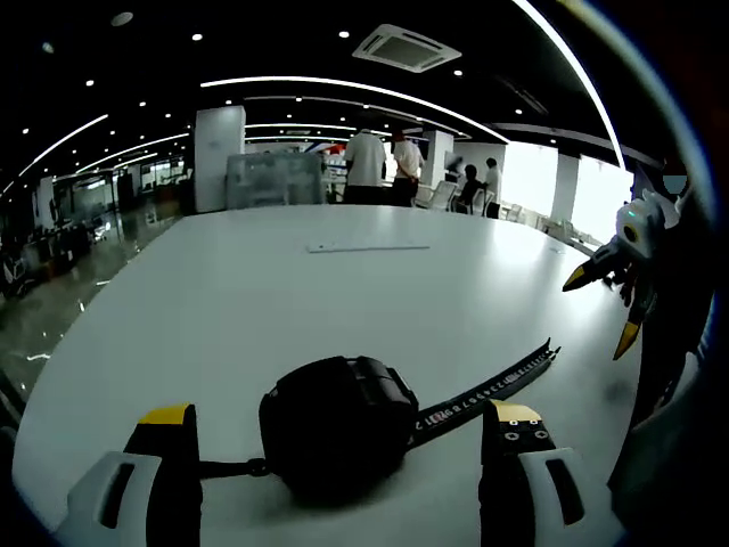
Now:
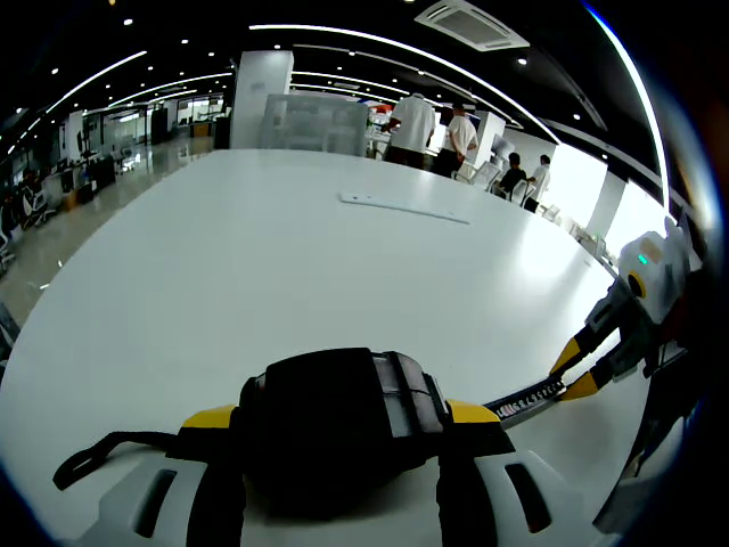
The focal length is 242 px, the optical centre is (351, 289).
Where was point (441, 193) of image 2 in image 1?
[404, 224]
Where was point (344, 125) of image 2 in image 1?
[301, 174]
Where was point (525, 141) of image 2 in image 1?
[476, 150]
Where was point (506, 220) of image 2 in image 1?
[470, 233]
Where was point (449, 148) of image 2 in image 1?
[401, 176]
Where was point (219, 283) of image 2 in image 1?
[217, 343]
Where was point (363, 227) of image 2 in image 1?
[337, 272]
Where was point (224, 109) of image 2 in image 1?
[186, 171]
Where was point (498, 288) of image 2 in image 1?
[471, 299]
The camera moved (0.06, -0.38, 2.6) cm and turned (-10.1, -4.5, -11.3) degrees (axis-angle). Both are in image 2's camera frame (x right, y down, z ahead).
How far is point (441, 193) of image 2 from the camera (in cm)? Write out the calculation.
Same point in image 1: (404, 224)
Lens distortion: too large to triangulate
Depth by eye ≈ 68.3 cm
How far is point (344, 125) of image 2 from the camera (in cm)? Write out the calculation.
Same point in image 1: (301, 174)
Lens distortion: too large to triangulate
Depth by eye ≈ 91.3 cm
